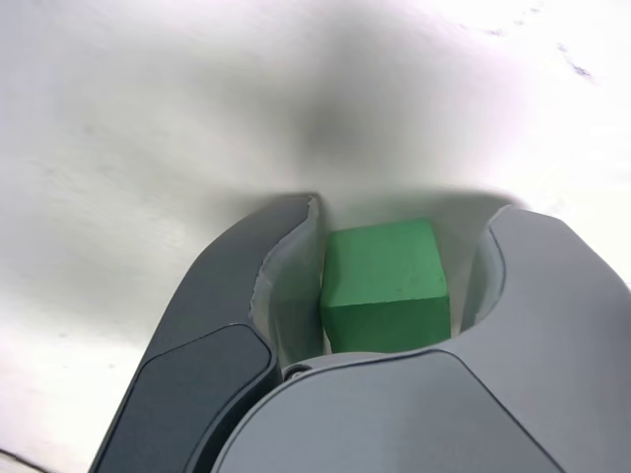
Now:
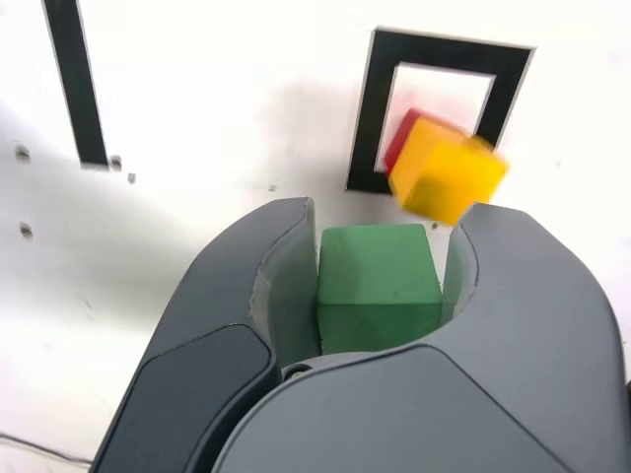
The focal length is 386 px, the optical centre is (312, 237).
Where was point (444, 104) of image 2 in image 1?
out of view
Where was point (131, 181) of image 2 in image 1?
out of view
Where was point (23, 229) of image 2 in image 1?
out of view
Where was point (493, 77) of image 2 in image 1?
out of view
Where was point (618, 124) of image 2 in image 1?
out of view
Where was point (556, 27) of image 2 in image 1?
out of view
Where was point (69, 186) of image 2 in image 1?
out of view
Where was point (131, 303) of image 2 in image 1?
[38, 150]
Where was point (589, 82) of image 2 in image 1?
out of view
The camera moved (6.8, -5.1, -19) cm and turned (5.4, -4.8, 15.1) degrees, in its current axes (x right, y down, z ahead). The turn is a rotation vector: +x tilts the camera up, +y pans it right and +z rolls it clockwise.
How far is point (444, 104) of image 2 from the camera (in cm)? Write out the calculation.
In image 1: out of view, so can't triangulate
Estimated depth ≈ 24.7 cm
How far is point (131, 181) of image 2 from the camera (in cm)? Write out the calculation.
In image 1: out of view, so can't triangulate
Estimated depth ≈ 27.8 cm
